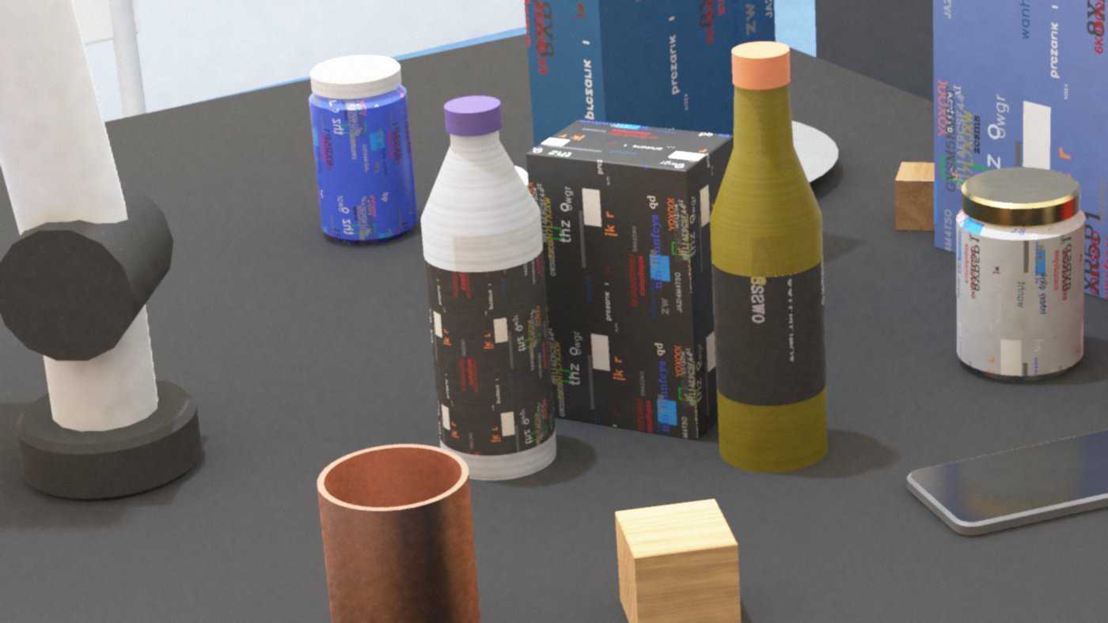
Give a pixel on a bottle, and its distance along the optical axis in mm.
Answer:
(487, 303), 1359 mm

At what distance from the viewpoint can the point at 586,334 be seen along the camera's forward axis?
1.439 meters

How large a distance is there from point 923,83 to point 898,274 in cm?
65.5

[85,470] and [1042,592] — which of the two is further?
[85,470]

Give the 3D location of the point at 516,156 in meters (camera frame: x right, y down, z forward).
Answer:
(-0.028, -0.117, 1.919)

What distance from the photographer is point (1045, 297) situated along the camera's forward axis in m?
1.454

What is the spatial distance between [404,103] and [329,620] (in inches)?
22.23

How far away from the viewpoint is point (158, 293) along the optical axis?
1698 millimetres

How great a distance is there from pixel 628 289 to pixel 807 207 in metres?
0.124

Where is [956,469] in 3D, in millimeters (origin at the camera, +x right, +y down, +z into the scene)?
(215, 84, 1358)

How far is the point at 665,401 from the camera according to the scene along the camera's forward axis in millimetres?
1430

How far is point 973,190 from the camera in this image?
1463 millimetres

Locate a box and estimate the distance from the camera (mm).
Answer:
(631, 273), 1410 mm

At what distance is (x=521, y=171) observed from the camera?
1801 millimetres

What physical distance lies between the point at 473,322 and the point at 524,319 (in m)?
0.028

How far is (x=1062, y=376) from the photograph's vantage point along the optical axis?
148.1cm

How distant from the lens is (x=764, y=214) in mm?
1334

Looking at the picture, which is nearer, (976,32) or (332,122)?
(976,32)

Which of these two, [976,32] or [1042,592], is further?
[976,32]
